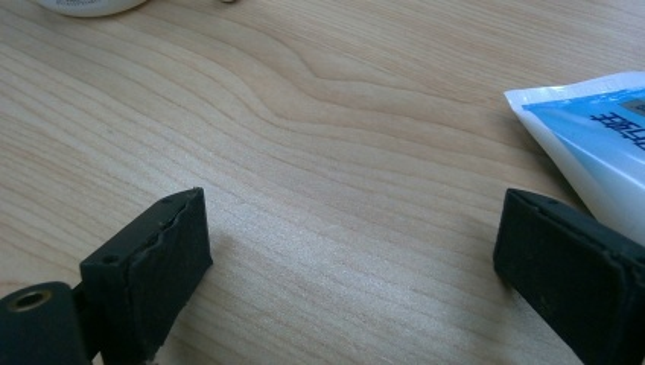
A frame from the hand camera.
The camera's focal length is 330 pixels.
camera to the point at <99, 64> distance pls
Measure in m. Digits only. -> 0.141
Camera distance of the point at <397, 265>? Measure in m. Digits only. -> 0.098
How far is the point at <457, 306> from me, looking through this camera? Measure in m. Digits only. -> 0.093
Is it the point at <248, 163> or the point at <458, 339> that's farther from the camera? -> point at <248, 163>
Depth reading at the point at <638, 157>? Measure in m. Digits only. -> 0.094
